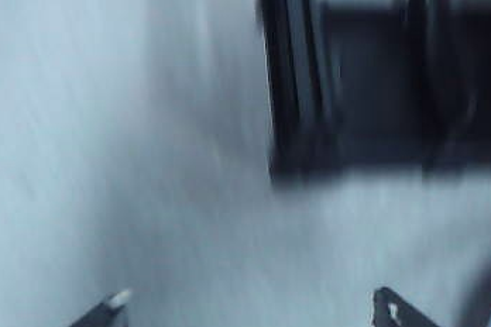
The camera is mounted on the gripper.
the black rack @ x=415, y=82 horizontal side vs hand: Right
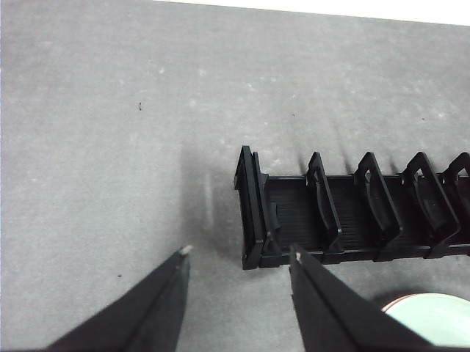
the black rack @ x=363, y=215 horizontal side vs hand: Right
